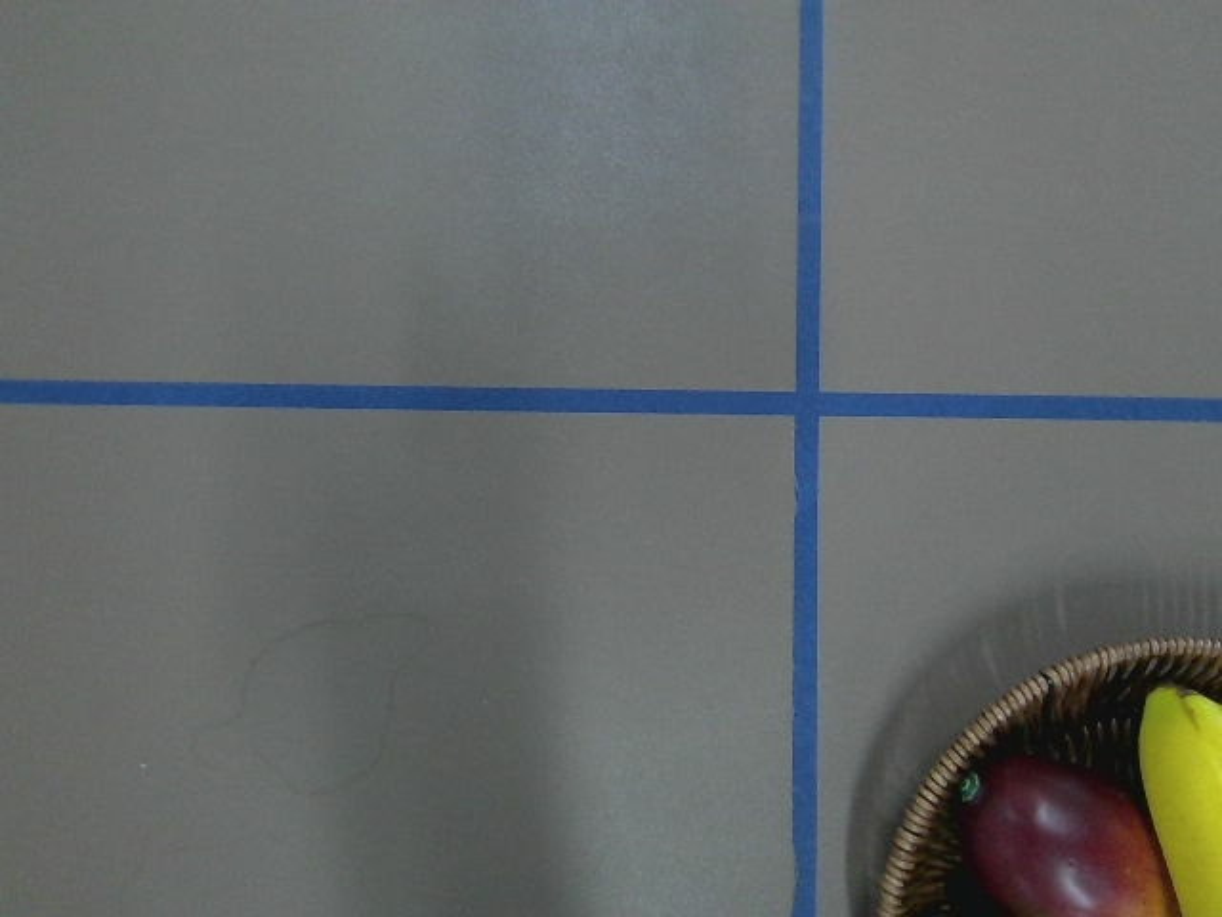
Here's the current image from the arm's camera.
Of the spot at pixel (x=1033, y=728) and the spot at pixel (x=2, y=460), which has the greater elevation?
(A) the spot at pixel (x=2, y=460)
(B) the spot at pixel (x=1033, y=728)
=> (B) the spot at pixel (x=1033, y=728)
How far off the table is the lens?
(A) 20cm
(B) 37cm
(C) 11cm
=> (B) 37cm
